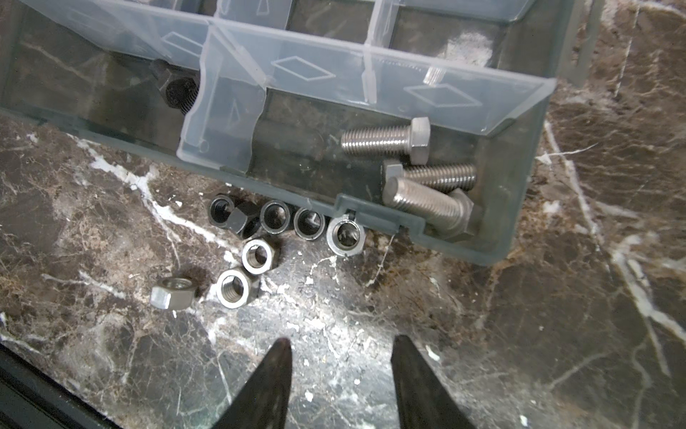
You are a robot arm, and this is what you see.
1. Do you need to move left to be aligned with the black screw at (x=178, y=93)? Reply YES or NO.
YES
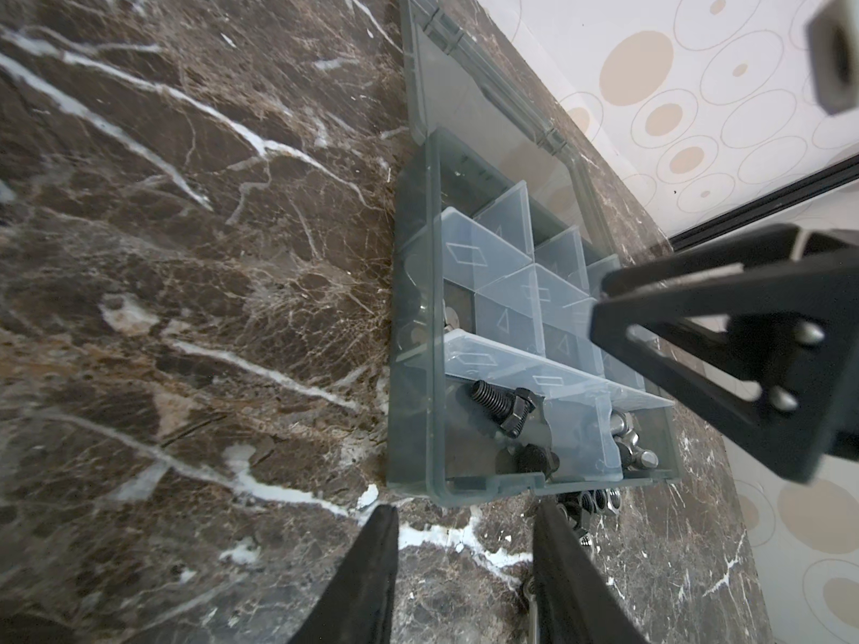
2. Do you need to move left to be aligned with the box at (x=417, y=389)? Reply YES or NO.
YES
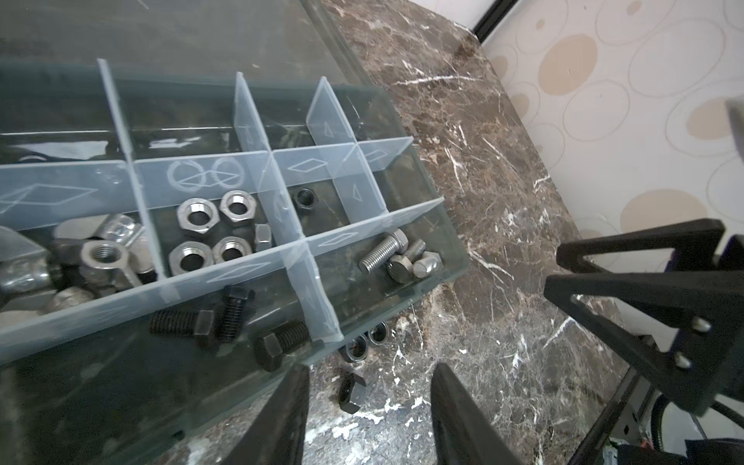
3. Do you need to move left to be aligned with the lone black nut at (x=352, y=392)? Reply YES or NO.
YES
